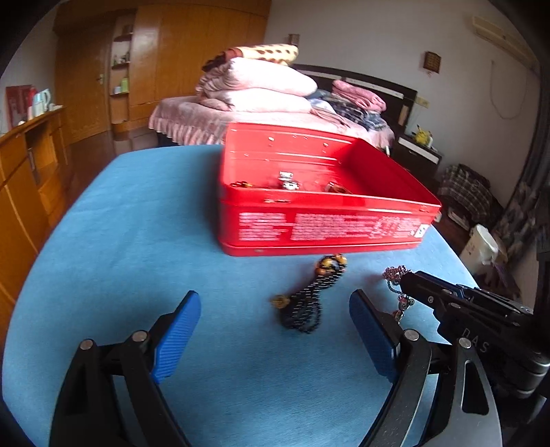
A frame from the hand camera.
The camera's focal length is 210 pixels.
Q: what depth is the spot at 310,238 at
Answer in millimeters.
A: 184 millimeters.
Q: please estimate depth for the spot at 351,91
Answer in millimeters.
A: 1396 millimeters.
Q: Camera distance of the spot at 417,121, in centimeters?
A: 170.6 centimeters.
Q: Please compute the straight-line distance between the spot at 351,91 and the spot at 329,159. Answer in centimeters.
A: 157.3 centimeters.
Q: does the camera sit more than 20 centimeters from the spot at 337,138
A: Yes.
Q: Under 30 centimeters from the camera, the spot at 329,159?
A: No.
